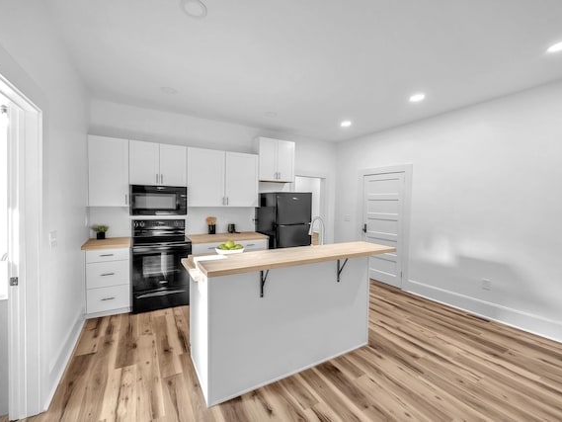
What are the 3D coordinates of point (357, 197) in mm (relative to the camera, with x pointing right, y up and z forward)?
(1529, 282, 4976)

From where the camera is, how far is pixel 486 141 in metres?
3.24

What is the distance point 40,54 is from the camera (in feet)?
5.15

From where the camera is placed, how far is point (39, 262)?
1512 millimetres

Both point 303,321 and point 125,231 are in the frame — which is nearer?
point 303,321

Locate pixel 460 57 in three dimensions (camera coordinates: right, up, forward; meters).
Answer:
(1.62, 1.39, 2.26)

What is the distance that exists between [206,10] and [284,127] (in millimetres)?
2850

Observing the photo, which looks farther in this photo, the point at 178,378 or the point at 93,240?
the point at 93,240

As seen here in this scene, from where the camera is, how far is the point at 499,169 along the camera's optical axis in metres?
3.14

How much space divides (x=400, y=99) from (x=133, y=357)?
4135 mm

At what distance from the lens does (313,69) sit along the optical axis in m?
2.47

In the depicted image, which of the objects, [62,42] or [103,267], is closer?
[62,42]

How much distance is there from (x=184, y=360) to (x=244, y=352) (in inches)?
29.7

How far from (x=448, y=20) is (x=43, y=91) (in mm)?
2916

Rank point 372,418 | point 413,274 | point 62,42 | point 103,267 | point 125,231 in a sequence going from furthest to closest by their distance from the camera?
point 413,274, point 125,231, point 103,267, point 62,42, point 372,418

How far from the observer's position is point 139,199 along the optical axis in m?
3.17

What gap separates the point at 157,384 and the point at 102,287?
63.7 inches

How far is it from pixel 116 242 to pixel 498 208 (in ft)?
15.9

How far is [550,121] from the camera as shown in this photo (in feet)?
9.07

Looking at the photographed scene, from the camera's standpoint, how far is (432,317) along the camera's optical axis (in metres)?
3.19

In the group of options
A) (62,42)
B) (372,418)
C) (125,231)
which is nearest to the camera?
(372,418)

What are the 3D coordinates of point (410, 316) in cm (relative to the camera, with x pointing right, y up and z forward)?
(166, -137, 319)

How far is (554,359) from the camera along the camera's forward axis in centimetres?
240
